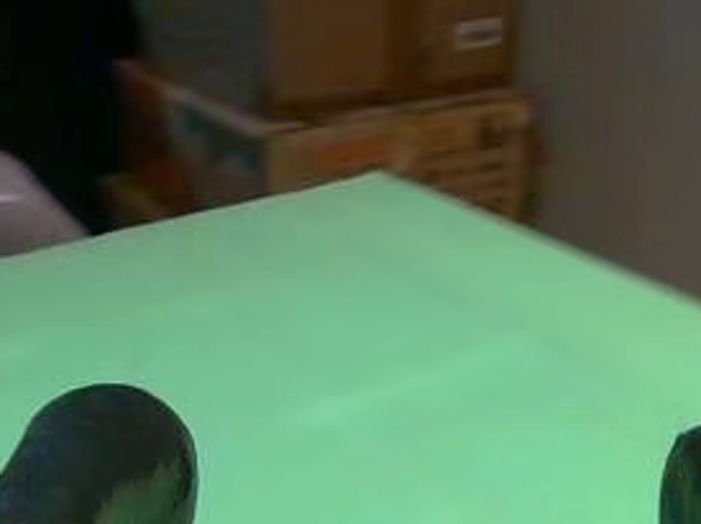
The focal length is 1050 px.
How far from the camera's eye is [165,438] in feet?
0.305

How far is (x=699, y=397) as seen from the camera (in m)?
0.343

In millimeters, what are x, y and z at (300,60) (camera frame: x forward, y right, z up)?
(1014, -48, 191)

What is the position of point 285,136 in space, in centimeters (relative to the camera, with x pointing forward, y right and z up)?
(98.7, -6.1, 11.6)

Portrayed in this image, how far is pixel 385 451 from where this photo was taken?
1.013 ft

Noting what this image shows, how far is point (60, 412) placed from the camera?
8.9 centimetres

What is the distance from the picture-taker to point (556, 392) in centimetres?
34.6

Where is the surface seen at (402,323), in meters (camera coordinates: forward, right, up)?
(0.397, 0.020, -0.024)

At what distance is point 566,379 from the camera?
0.354m

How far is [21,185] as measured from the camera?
814mm

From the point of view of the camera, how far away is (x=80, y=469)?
79 mm

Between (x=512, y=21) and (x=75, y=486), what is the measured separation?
1110 millimetres

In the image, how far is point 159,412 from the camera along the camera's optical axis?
0.095 metres
